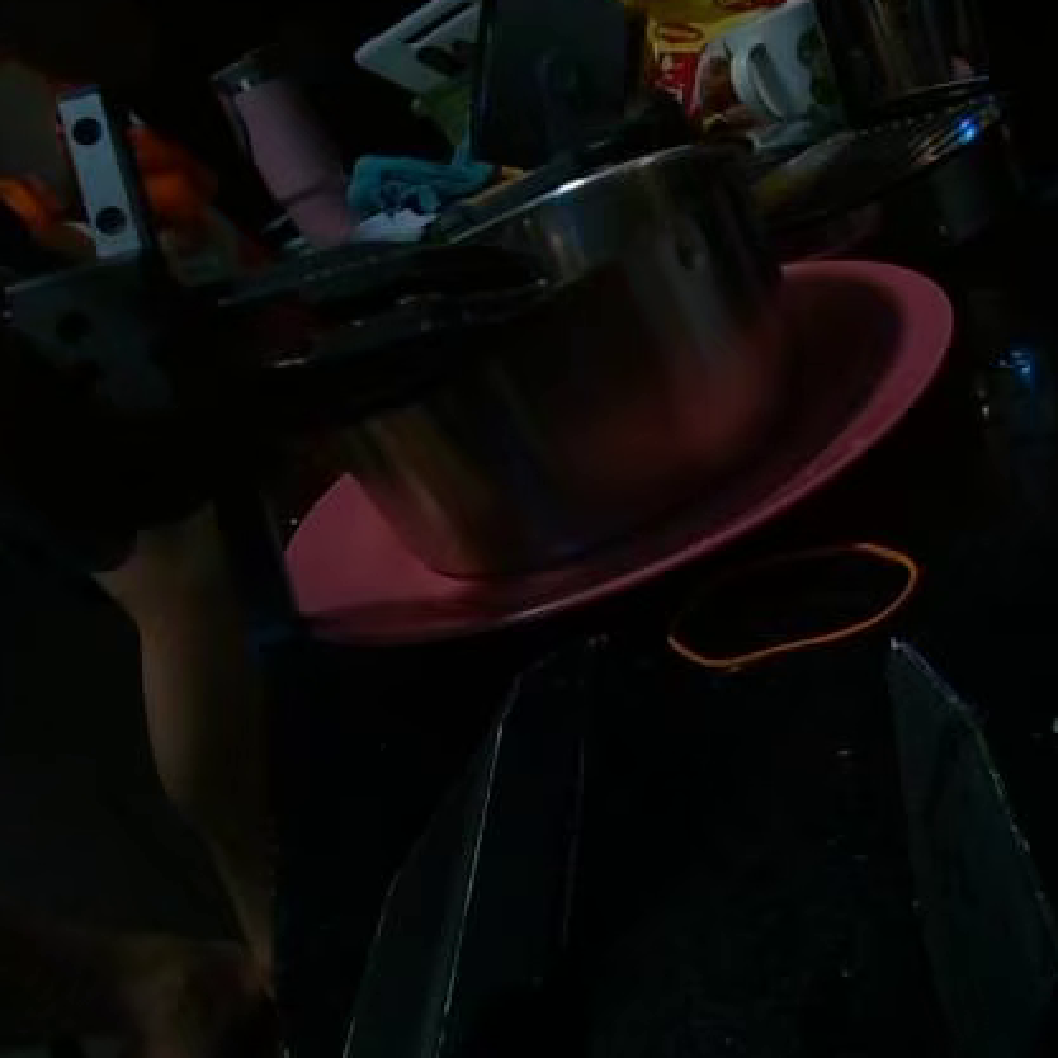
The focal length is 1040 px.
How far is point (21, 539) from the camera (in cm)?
21.5
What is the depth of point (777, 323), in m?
0.292
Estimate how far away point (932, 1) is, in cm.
41.4
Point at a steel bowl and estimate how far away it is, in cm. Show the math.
Position in the image: (633, 384)
Endpoints: (359, 475), (777, 267)
Apparent size = √((777 − 359)² + (475 − 267)²) = 467 px
Physical size ≈ 12.7 cm
Depth = focal length × physical size / apparent size = 1040 × 12.7 / 467 = 28.3 cm
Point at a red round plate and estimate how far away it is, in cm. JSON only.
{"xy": [871, 326], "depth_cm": 31.1}
